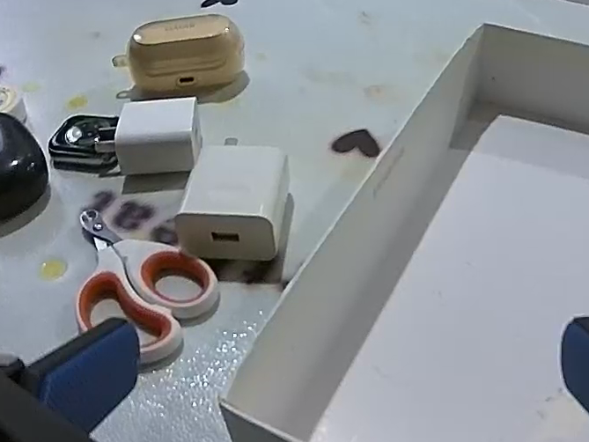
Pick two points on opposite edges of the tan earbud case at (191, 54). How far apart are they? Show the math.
True size ≈ 7.3 cm
Edge pixels: (128, 67), (244, 44)
Apparent size = √((244 − 128)² + (67 − 44)²) = 118 px
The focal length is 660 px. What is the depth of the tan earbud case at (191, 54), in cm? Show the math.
Depth = focal length × true size ÷ apparent size = 660 × 7.3 ÷ 118 = 40.8 cm
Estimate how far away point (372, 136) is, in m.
0.355
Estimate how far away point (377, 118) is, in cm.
36.7
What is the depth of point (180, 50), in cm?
37.6
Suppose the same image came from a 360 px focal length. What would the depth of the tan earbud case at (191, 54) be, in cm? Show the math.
Depth = focal length × true size ÷ apparent size = 360 × 7.3 ÷ 118 = 22.3 cm
